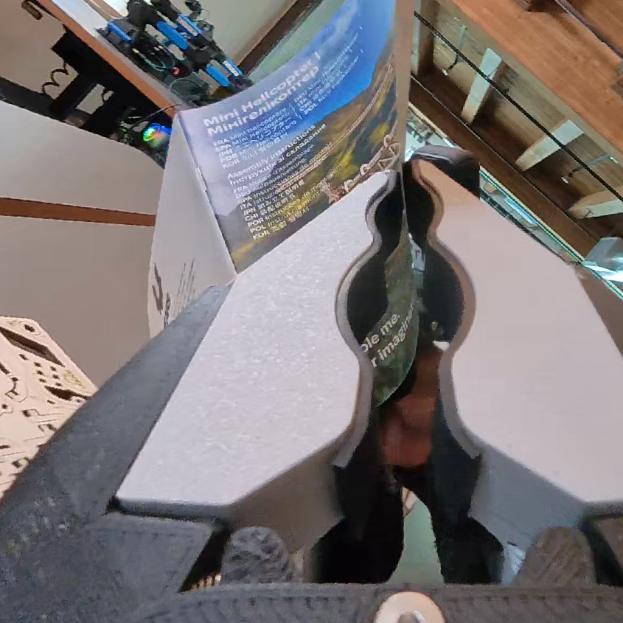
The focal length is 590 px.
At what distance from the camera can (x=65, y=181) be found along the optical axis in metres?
0.55

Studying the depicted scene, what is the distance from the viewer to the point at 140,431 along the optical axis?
0.08 m

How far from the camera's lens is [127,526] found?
70 millimetres

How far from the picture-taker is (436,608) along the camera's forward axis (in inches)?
2.17

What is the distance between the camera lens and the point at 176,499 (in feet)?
0.23

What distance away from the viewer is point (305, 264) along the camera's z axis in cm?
10.1

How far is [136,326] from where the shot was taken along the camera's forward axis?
41.8 centimetres

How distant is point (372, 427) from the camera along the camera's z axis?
0.08 meters

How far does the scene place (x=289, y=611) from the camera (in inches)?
2.23
